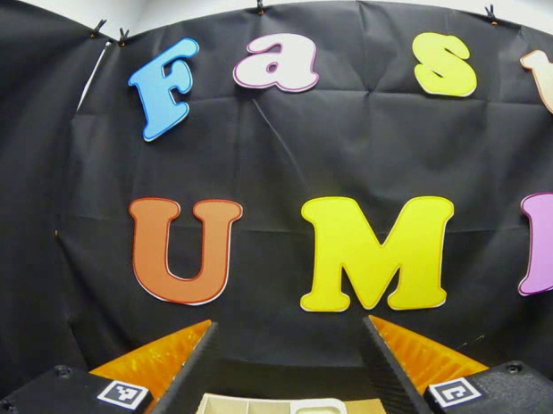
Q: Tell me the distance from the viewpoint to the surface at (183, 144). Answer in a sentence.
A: Looking through the camera, the surface at (183, 144) is about 67.0 centimetres away.
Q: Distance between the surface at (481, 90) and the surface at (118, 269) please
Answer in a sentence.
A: Taking depth into account, the surface at (481, 90) and the surface at (118, 269) are 108.8 centimetres apart.
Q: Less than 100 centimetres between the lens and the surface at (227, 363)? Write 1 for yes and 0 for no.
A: 1
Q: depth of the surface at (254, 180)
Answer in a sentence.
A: The scene depth at the surface at (254, 180) is 63.1 centimetres.
